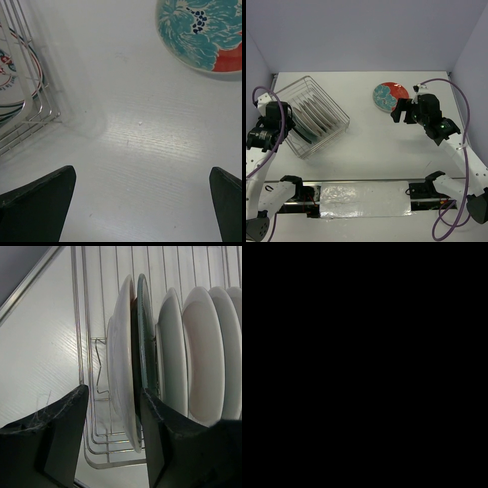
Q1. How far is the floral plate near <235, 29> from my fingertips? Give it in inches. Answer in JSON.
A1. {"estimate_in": 10.9}

